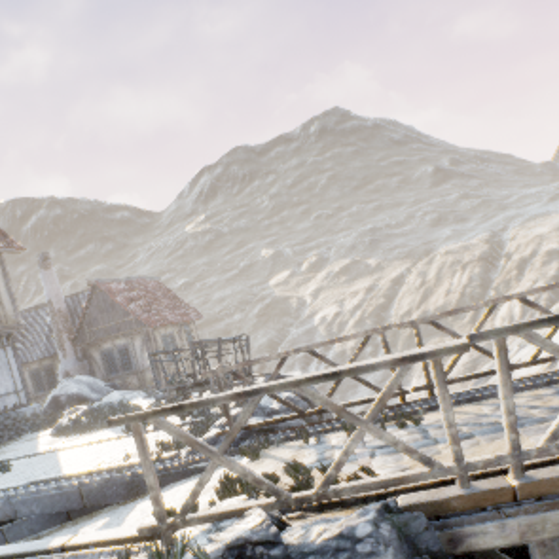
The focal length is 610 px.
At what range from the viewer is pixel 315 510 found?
17.0 ft

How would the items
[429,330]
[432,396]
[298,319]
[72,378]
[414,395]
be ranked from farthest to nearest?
1. [298,319]
2. [429,330]
3. [414,395]
4. [72,378]
5. [432,396]

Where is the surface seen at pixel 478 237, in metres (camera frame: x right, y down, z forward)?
(20.84, -3.64, 69.99)

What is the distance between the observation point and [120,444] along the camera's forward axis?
12.9 metres

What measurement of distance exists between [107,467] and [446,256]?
2362 inches

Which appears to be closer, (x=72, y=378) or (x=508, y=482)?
(x=508, y=482)

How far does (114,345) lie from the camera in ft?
98.7

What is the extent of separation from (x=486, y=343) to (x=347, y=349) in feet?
40.1

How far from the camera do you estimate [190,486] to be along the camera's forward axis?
805 cm

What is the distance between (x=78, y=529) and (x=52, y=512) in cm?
135

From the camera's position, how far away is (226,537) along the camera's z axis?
454 centimetres

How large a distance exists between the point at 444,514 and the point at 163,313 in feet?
93.2

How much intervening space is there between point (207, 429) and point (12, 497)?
3964 millimetres

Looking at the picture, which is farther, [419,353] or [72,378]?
[72,378]

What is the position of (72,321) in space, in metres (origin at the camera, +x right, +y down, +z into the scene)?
(-11.41, 2.39, 32.34)

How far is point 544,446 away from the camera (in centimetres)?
478

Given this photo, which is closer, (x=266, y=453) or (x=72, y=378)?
(x=266, y=453)

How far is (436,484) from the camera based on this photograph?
511 cm

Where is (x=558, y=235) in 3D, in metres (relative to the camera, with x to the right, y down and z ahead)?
(24.49, -3.13, 59.36)

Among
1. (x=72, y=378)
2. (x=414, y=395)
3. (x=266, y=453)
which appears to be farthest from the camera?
(x=414, y=395)

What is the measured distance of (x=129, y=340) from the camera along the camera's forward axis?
1178 inches

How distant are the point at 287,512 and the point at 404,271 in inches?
2604

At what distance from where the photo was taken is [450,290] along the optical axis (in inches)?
2328
